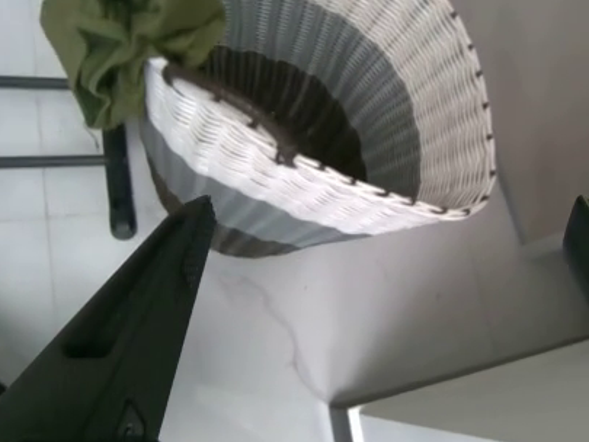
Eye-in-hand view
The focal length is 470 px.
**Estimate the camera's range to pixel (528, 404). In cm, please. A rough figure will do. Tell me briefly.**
From where the picture was taken, pixel (528, 404) is about 55 cm away.

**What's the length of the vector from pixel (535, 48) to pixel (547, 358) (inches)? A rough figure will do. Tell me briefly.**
The vector from pixel (535, 48) to pixel (547, 358) has a length of 27 in.

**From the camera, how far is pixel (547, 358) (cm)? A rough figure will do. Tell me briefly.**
The range from the camera to pixel (547, 358) is 86 cm.

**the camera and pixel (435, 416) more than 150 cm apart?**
no

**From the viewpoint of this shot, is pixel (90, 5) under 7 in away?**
no

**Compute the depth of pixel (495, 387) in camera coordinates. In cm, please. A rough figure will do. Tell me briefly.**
From the viewpoint of this photo, pixel (495, 387) is 69 cm away.

